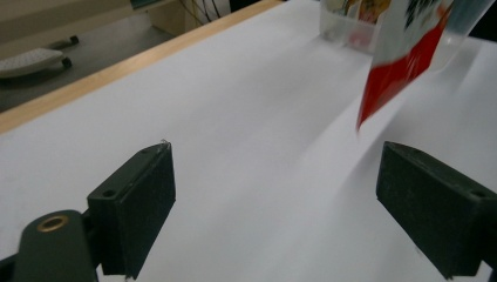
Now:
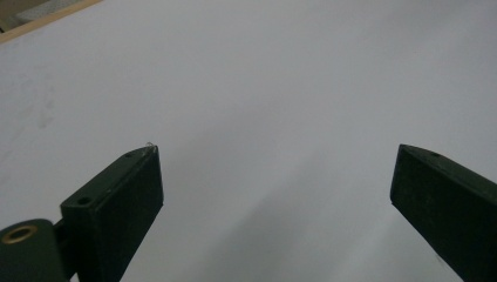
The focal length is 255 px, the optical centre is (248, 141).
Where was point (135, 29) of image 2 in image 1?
[108, 134]
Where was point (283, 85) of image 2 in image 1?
[243, 201]
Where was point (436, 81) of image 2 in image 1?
[365, 197]
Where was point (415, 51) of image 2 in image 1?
[349, 165]
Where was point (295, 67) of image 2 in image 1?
[254, 182]
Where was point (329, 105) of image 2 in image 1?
[282, 223]
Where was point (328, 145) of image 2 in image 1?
[281, 266]
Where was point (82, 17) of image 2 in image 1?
[55, 116]
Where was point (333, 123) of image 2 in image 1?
[285, 243]
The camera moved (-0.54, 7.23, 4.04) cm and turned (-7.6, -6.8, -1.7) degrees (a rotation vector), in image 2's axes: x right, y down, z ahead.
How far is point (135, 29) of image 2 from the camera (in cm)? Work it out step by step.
Match in image 1: (108, 134)
Lens distortion: small
Corrected for the turn = (108, 134) rotated by (7.6, 6.8, 1.7) degrees = (144, 98)
Shift in y = 98 − 29 = 69 px
Pixels from centre = 98 − 141 = -43 px
Depth = (focal length × move down − pixels from centre × move ahead) / shift = (255 × 7.23 − (-43) × 4.04) / 69 = (1843.65 − (-173.72)) / 69 = 2017.37 / 69 = 29.2 cm
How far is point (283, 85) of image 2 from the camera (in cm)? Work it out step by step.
Match in image 1: (243, 201)
Lens distortion: small
Corrected for the turn = (243, 201) rotated by (7.6, 6.8, 1.7) degrees = (272, 167)
Shift in y = 167 − 85 = 82 px
Pixels from centre = 167 − 141 = 26 px
Depth = (focal length × move down − pixels from centre × move ahead) / shift = (255 × 7.23 − 26 × 4.04) / 82 = (1843.65 − 105.04) / 82 = 1738.61 / 82 = 21.2 cm
